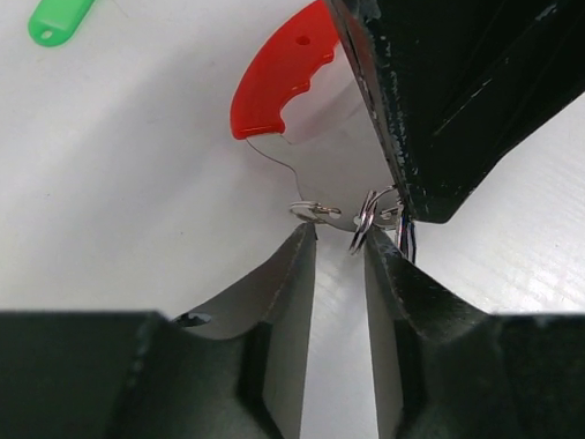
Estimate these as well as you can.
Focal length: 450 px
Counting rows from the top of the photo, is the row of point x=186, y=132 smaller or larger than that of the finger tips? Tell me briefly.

The row number is smaller for point x=186, y=132.

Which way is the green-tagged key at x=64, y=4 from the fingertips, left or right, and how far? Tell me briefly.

13.7 cm left, roughly.

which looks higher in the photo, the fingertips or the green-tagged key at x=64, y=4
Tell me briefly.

The green-tagged key at x=64, y=4 is higher in the photo.

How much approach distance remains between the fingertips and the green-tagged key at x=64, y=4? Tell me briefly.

Approximately 12.7 cm.

